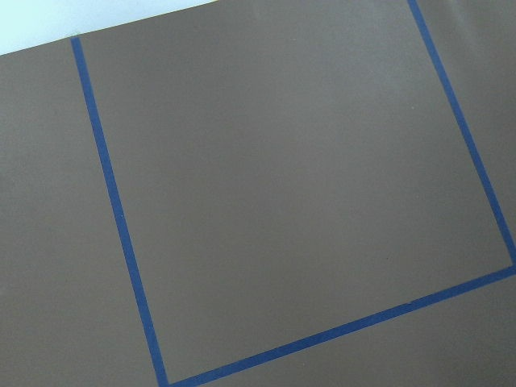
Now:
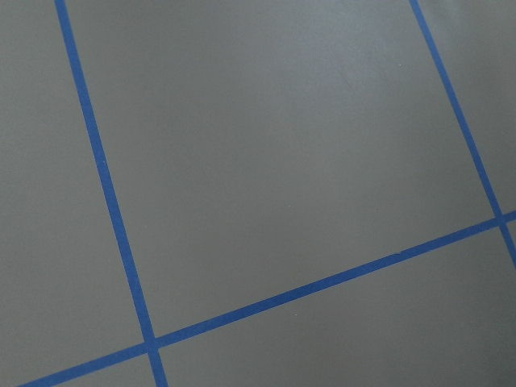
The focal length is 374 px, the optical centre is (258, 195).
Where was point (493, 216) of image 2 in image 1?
[511, 264]
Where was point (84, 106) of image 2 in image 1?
[103, 164]
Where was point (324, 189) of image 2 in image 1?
[332, 239]
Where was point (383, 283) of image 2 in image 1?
[391, 333]
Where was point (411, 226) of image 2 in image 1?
[422, 276]
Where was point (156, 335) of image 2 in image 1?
[169, 382]
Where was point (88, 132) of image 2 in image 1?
[107, 188]
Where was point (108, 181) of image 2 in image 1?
[125, 235]
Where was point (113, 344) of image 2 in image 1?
out of view
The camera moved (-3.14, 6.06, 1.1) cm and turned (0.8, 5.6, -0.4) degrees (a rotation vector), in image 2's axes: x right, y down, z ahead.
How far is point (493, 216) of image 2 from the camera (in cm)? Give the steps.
Match in image 1: (511, 264)
Lens distortion: small
Corrected for the turn = (511, 264) rotated by (-0.8, -5.6, 0.4) degrees = (461, 267)
Disparity in y = 267 − 216 = 51 px
Pixels from centre = 267 − 195 = 72 px
Depth = (focal length × move down − pixels from centre × move ahead) / disparity = (374 × 6.06 − 72 × 1.1) / 51 = (2266.44 − 79.2) / 51 = 2187.24 / 51 = 42.9 cm
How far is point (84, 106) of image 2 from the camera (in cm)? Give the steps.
Match in image 1: (103, 164)
Lens distortion: small
Corrected for the turn = (103, 164) rotated by (-0.8, -5.6, 0.4) degrees = (59, 167)
Disparity in y = 167 − 106 = 61 px
Pixels from centre = 167 − 195 = -28 px
Depth = (focal length × move down − pixels from centre × move ahead) / disparity = (374 × 6.06 − (-28) × 1.1) / 61 = (2266.44 − (-30.8)) / 61 = 2297.24 / 61 = 37.7 cm
